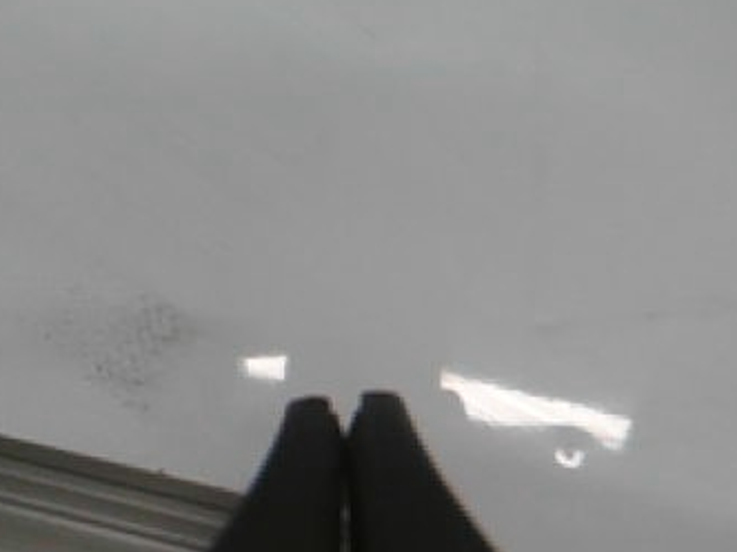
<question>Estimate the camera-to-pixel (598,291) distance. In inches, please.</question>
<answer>6</answer>
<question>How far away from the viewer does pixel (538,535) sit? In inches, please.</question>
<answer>6</answer>
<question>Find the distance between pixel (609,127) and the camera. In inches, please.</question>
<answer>6</answer>
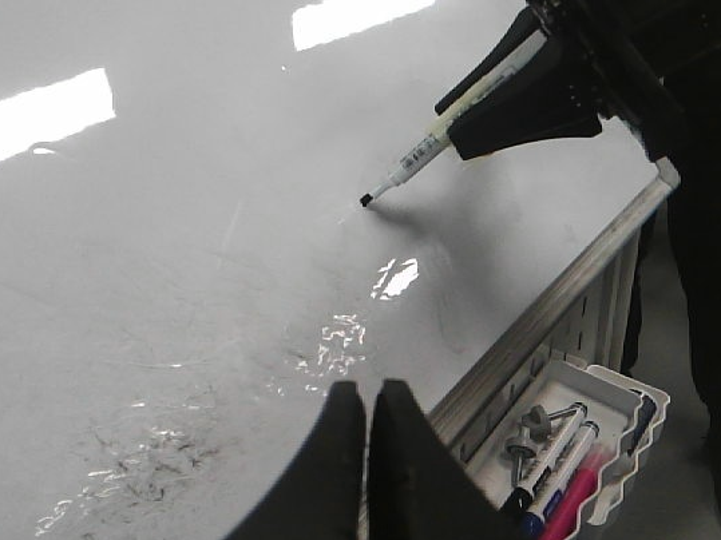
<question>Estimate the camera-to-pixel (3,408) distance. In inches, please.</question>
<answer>9</answer>
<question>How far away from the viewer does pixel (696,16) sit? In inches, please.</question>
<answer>12</answer>
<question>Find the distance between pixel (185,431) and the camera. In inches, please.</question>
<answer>11</answer>
